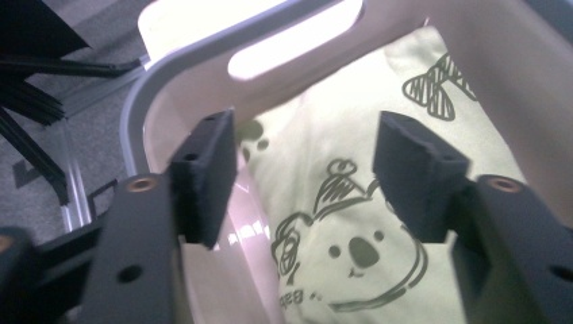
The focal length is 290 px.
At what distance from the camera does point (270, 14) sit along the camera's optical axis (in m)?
0.14

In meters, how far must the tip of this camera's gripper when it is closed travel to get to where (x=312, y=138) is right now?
0.05

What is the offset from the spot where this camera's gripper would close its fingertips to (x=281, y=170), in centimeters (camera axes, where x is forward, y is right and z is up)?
(5.0, -0.7, -0.9)

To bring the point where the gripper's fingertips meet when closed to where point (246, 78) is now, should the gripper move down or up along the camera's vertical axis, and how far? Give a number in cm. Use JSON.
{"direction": "up", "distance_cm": 4.3}

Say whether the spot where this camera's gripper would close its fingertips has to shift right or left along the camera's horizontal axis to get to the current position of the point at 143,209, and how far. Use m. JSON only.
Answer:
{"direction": "left", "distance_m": 0.038}

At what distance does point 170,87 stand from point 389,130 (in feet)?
0.36

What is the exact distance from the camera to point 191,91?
158mm

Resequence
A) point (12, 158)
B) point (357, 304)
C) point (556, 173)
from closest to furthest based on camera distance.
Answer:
point (357, 304), point (556, 173), point (12, 158)

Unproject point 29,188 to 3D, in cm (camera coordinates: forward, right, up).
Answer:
(103.4, -91.6, -9.3)

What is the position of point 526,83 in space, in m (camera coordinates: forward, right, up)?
(0.144, 0.119, 0.039)

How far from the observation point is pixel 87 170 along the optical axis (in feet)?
3.35

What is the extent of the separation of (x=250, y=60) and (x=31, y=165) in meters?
1.27

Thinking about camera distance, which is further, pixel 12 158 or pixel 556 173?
pixel 12 158

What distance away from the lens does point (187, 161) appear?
8.1 cm

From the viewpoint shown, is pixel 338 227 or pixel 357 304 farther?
pixel 338 227

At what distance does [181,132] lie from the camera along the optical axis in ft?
0.55

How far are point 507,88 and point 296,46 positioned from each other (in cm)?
11.7

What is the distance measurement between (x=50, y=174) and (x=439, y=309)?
1.22 metres

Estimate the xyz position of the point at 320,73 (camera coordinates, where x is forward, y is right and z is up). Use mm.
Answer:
(176, 21, 53)

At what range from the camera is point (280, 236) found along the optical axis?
6.21 inches

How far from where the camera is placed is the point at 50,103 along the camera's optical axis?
3.624 feet

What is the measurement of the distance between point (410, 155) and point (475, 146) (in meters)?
0.09

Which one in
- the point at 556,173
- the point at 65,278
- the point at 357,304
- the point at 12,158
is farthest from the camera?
the point at 12,158

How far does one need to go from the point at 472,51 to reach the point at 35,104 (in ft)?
4.41

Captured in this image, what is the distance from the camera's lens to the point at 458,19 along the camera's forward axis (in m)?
0.16

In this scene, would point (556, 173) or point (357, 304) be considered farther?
point (556, 173)

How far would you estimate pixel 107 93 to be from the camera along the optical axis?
1.13 metres
